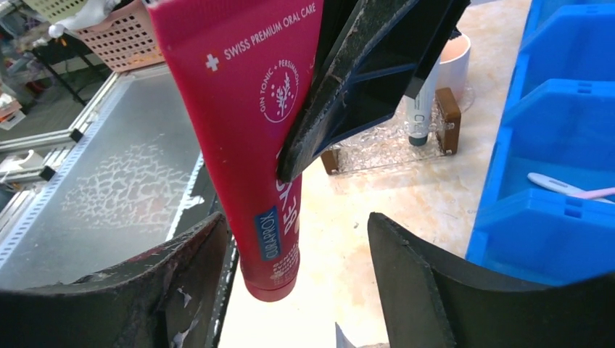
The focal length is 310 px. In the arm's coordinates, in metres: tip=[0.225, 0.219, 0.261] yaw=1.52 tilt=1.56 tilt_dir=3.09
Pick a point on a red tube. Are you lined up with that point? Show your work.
Red tube: at (238, 45)
Spot straight below the gripper: (359, 338)
Error right in the image ≈ 0.015 m (as if seen from straight overhead; perspective puts the point's pixel left of the landing spot)
Error up in the image ≈ -0.023 m (as if seen from straight overhead; perspective puts the point's pixel above the landing spot)
Image right, in the arm's axes = (cos(yaw), sin(yaw)) = (cos(1.52), sin(1.52)) = (0.051, 0.999)
Image up, in the arm's axes = (-sin(yaw), cos(yaw)) = (-0.999, 0.051)
Move = error right × image right + error up × image up = 0.015 × (0.051, 0.999) + (-0.023) × (-0.999, 0.051) = (0.024, 0.014) m
Goal = tip + move = (0.225, 0.219) + (0.024, 0.014) = (0.249, 0.233) m
Distance to move = √(0.024² + 0.014²) = 0.028 m
Lined up (within 0.02 m)? 0.028 ≥ 0.02, so no
